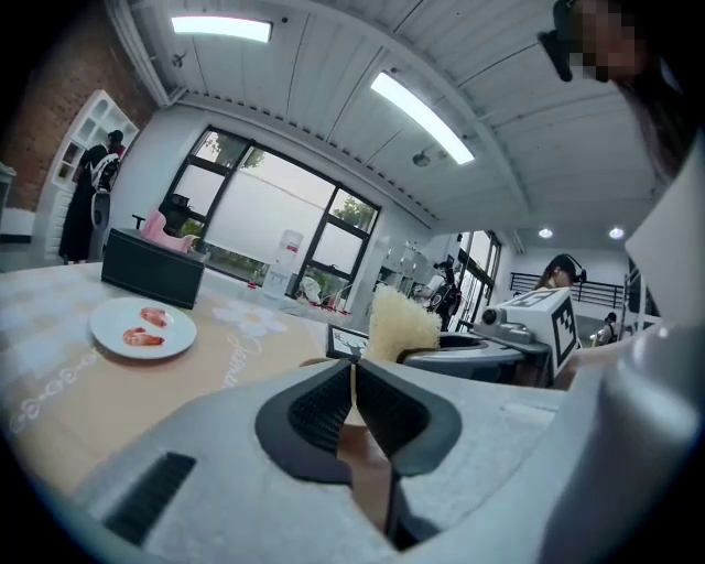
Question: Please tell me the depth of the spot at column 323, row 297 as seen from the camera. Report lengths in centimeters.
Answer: 289.9 cm

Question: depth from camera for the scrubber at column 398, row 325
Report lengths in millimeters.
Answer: 124 mm

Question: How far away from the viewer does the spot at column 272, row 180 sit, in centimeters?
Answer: 241.4 cm

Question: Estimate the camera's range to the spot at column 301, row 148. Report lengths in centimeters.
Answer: 224.5 cm

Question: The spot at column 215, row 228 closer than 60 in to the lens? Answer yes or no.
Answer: No

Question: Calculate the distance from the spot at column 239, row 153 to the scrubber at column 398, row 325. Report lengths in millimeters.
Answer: 3418 mm

